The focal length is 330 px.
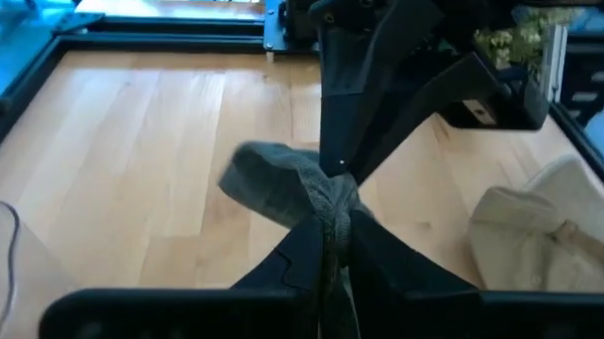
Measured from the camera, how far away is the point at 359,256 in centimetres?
8.1

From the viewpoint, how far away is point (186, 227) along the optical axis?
1.063 ft

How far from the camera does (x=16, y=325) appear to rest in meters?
0.262

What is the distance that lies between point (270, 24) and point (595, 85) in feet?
1.974

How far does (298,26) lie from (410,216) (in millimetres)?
324

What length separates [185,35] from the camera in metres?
0.508

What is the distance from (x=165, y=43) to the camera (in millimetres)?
496

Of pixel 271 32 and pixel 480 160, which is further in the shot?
pixel 271 32

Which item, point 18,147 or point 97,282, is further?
point 18,147

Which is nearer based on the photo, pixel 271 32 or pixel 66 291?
pixel 66 291

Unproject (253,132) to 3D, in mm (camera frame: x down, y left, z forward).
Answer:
(-46, 61, 410)

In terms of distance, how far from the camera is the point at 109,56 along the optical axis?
0.491 metres

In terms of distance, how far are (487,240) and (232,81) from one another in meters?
0.376

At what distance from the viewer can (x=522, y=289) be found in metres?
0.297

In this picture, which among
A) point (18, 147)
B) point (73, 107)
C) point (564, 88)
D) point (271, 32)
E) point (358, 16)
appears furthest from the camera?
point (564, 88)

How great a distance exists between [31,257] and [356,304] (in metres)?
0.339

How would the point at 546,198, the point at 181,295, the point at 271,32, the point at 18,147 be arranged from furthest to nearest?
the point at 271,32, the point at 18,147, the point at 546,198, the point at 181,295

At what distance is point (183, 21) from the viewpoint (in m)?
0.531

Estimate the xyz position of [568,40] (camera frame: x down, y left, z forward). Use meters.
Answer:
(-0.222, -0.460, 0.550)

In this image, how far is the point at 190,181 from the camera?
35.9cm

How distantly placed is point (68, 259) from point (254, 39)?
15.29 inches

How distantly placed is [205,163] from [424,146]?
0.271 m

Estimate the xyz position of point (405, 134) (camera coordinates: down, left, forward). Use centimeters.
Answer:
(-1.6, -4.8, 14.8)
